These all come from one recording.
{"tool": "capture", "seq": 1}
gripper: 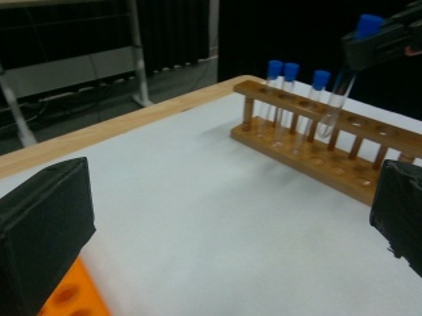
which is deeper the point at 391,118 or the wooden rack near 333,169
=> The point at 391,118 is further away.
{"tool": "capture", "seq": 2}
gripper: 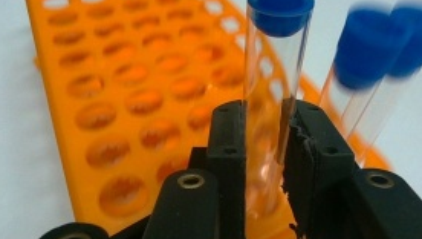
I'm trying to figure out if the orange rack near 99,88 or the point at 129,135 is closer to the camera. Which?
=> The point at 129,135 is in front.
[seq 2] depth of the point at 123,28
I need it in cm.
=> Depth: 20.8 cm.
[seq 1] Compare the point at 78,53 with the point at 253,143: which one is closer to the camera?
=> The point at 253,143, by the look of it.
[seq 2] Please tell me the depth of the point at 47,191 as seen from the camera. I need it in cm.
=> Its depth is about 18.5 cm.
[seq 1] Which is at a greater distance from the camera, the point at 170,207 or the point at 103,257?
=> The point at 170,207, it's more distant.
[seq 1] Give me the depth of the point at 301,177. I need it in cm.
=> Maybe 37.2 cm.
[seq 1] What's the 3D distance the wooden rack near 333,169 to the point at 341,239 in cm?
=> ~10.1 cm
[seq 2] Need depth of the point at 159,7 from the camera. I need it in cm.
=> I'd say 22.3 cm.
